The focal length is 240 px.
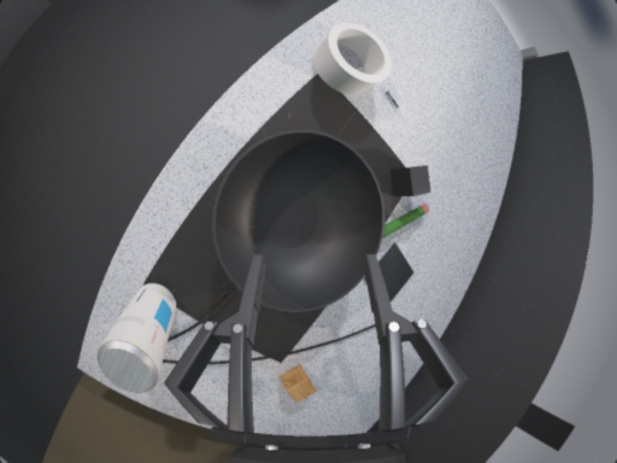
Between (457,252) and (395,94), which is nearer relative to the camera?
(395,94)

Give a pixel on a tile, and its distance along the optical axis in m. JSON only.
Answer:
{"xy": [394, 270], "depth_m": 0.367}

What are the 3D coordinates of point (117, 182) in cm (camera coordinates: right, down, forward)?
(-72.0, -18.4, 68.5)

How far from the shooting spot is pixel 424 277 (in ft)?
1.330

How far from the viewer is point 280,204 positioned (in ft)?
0.924

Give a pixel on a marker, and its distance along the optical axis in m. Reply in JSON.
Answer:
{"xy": [405, 220], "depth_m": 0.343}

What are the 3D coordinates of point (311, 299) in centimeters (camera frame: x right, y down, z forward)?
(0.3, 7.5, 25.7)

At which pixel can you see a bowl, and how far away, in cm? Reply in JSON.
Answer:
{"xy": [299, 218], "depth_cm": 29.3}

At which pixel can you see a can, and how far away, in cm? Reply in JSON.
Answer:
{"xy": [139, 340], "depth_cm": 13.4}

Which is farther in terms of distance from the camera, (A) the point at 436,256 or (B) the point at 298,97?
(A) the point at 436,256

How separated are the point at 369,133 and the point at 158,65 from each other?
93.3cm

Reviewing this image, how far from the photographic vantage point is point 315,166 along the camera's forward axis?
274 mm

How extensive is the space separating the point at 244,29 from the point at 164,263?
1.064 metres

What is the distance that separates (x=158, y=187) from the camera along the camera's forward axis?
230mm

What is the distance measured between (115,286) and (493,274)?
2.484 feet

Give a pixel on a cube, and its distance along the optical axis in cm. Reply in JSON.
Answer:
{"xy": [411, 181], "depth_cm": 30.6}

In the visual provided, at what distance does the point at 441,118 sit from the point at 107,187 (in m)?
1.062

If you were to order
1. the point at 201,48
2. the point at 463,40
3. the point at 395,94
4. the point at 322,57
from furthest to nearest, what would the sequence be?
the point at 201,48 > the point at 463,40 > the point at 395,94 > the point at 322,57

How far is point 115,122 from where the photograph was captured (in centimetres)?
63.9

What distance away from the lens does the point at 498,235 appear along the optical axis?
51.6 cm

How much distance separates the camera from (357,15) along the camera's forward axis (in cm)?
28.5

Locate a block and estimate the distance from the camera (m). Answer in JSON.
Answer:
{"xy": [298, 384], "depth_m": 0.291}

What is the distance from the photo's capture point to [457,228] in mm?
428
